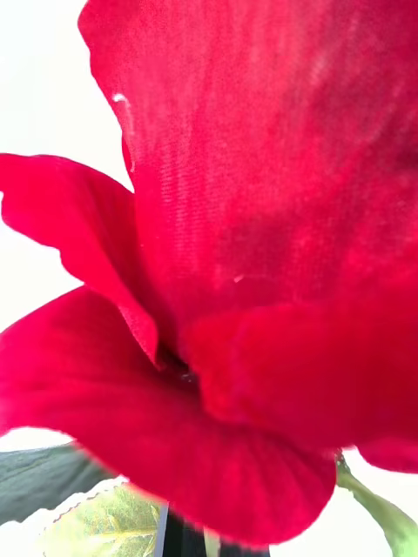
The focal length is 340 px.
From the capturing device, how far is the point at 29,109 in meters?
0.23

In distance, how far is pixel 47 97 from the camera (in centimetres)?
22.6

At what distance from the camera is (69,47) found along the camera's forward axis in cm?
22.4
